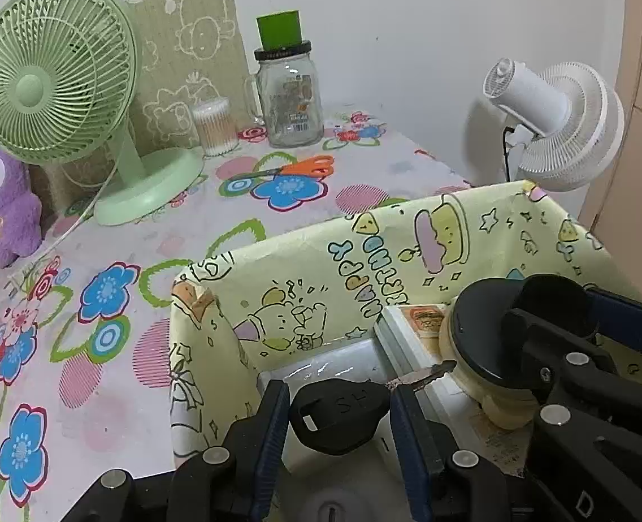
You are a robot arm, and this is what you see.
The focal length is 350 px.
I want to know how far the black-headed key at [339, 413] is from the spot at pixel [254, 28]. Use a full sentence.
From the black-headed key at [339, 413] to the spot at pixel [254, 28] it is 55.1 cm.
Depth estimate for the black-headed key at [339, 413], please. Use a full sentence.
The black-headed key at [339, 413] has a depth from the camera of 10.8 cm.
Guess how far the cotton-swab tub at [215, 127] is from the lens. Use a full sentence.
The camera depth at the cotton-swab tub at [215, 127] is 45.9 cm.
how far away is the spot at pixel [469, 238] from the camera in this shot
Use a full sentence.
From the viewpoint of this photo, the spot at pixel [469, 238] is 17.8 cm away.
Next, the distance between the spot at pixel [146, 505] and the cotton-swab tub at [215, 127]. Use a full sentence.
The spot at pixel [146, 505] and the cotton-swab tub at [215, 127] are 48.5 cm apart.
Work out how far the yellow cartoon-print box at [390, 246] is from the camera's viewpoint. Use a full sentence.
From the viewpoint of this photo, the yellow cartoon-print box at [390, 246] is 16.9 cm away.
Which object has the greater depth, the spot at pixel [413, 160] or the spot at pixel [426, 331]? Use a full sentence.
Of the spot at pixel [413, 160] and the spot at pixel [426, 331], the camera is farther from the spot at pixel [413, 160].
